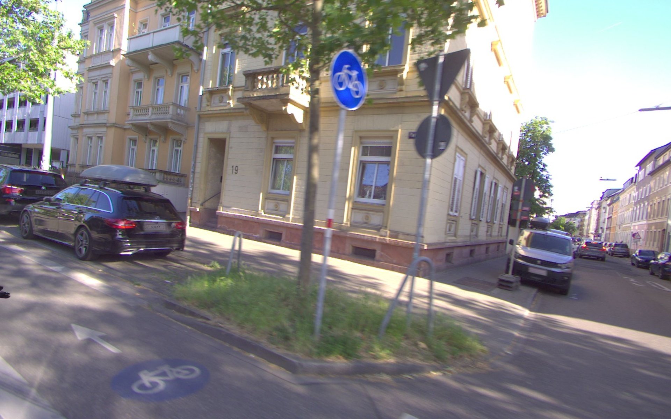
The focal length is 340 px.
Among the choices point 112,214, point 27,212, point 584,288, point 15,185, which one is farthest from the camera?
point 584,288

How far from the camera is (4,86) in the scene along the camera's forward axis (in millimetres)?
14404

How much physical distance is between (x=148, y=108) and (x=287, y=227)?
15677 mm

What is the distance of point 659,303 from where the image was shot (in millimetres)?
10948

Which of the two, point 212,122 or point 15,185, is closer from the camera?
point 15,185

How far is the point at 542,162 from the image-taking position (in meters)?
25.2

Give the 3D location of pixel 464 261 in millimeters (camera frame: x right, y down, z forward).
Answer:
(4774, 1541, 12907)

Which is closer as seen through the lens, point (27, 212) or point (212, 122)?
point (27, 212)

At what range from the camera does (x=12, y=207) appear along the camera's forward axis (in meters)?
9.51

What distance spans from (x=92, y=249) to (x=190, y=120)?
16061mm

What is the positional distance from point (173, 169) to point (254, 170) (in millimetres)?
12262

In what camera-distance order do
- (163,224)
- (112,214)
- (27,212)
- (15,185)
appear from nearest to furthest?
(112,214) → (163,224) → (27,212) → (15,185)

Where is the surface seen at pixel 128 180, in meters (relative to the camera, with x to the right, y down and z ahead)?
(-4.21, -0.75, 6.98)

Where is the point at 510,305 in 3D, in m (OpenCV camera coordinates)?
(3.82, 1.84, 7.59)

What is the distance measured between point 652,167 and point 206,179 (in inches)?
2351

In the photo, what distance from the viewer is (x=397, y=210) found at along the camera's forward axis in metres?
9.63

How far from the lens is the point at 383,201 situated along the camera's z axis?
33.0ft

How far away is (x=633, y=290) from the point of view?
13.6 m

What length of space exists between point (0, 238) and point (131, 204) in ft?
13.4

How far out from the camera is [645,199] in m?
48.9

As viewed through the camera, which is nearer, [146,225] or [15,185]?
[146,225]

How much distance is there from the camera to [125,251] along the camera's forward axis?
6.58 meters

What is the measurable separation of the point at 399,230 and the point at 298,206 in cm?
357
